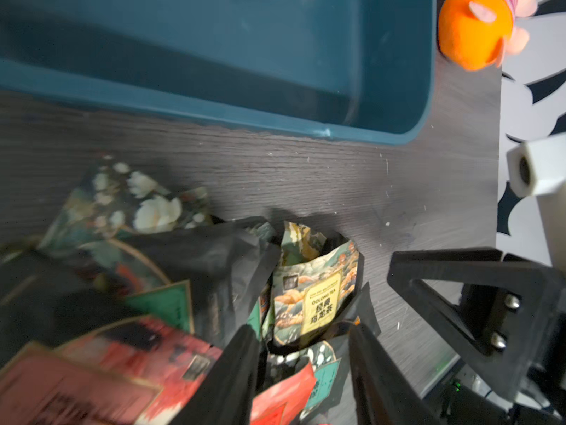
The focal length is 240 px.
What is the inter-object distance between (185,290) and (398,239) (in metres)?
0.229

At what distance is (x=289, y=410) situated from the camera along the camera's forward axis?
157 mm

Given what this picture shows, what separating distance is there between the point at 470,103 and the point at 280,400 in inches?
17.55

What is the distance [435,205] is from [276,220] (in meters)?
0.244

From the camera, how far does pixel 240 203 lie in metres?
0.154

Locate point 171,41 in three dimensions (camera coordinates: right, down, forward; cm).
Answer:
(-5.7, -8.1, 12.2)

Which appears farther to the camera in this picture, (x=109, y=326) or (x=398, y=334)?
(x=398, y=334)

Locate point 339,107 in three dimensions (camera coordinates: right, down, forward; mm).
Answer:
(47, -81, 191)

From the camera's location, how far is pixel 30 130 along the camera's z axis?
0.102 meters

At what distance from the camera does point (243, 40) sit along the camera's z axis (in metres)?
0.143

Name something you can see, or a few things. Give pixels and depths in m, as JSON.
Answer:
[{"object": "oolong sachet", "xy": [315, 294], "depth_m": 0.155}]

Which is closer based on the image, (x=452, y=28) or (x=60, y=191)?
(x=60, y=191)

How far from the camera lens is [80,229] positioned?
89 millimetres

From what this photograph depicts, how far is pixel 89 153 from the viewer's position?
4.43 inches

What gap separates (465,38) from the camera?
250 millimetres

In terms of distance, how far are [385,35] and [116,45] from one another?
18.4 centimetres

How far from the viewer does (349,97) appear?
196mm

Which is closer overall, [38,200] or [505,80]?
[38,200]
